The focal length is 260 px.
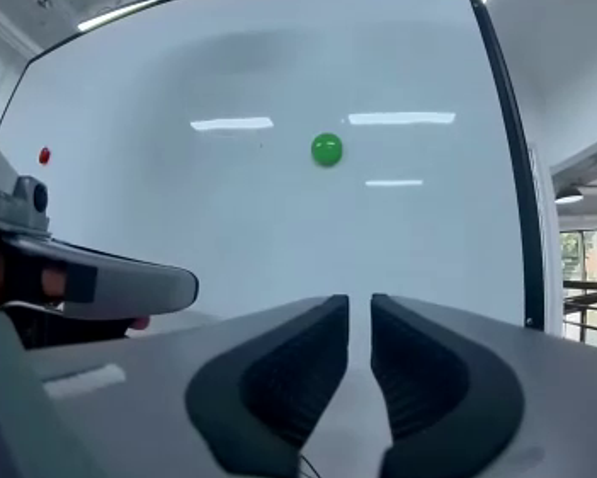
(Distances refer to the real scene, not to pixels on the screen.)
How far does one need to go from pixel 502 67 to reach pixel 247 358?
0.332m

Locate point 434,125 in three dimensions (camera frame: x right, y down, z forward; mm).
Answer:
(127, -104, 202)

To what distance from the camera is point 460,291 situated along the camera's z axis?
19.1cm

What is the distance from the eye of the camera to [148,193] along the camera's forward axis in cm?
28.3

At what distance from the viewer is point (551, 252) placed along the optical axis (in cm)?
184.8

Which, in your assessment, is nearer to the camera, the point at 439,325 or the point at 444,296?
the point at 439,325

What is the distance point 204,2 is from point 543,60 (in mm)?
3345

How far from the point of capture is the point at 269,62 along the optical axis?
257 millimetres

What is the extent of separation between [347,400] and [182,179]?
26.3cm

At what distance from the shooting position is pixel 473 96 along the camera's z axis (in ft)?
0.624

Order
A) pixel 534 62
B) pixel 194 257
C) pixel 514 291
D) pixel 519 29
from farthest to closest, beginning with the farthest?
pixel 534 62, pixel 519 29, pixel 194 257, pixel 514 291

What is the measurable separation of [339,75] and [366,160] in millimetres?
104

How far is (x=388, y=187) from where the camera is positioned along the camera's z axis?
0.696ft

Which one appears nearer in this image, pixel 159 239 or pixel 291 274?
pixel 291 274

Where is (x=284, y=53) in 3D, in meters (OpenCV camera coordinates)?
(-0.025, -0.212, 0.252)

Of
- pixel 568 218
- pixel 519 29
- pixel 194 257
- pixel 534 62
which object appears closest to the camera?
pixel 194 257

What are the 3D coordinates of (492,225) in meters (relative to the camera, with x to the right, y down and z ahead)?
(0.165, -0.003, 0.184)

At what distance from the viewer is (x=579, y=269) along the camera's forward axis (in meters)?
2.143

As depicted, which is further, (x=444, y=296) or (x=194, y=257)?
(x=194, y=257)

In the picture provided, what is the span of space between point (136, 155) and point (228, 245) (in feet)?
0.582

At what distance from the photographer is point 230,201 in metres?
0.253

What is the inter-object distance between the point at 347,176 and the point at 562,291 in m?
3.010

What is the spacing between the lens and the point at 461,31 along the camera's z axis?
0.636ft
